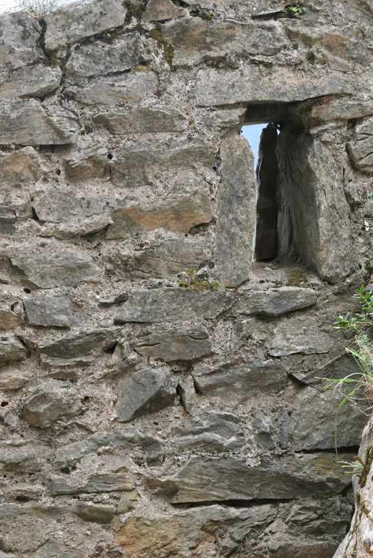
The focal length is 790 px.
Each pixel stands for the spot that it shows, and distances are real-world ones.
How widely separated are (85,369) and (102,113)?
1.11 meters

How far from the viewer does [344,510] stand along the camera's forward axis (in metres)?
3.37

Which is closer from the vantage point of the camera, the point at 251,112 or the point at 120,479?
the point at 120,479

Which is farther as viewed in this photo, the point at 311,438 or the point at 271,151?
the point at 271,151

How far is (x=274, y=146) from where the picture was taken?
4.18 meters

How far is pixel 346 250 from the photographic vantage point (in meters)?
3.58

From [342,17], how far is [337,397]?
1.70 meters

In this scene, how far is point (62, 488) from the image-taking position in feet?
10.3

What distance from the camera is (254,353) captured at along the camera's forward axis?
11.3ft

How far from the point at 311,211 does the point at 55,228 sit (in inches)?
45.8

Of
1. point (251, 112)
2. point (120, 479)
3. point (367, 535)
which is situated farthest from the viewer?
point (251, 112)

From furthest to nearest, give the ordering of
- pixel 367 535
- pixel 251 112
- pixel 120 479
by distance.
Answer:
pixel 251 112
pixel 120 479
pixel 367 535

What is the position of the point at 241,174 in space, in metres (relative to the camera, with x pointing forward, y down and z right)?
(3.56, -0.46, 0.24)

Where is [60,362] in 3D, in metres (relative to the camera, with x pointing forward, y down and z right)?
(3.23, 0.35, -0.53)

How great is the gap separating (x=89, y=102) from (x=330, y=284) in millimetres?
1322

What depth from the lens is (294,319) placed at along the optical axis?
3495 millimetres

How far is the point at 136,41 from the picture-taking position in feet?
11.6

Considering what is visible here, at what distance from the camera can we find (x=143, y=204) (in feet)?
11.3

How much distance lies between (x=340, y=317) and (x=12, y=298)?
142 centimetres

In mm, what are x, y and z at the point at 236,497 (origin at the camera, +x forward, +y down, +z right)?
(3275, 924, 213)

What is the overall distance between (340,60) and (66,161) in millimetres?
1318

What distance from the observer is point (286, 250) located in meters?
3.93

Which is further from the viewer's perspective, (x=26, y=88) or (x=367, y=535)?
(x=26, y=88)
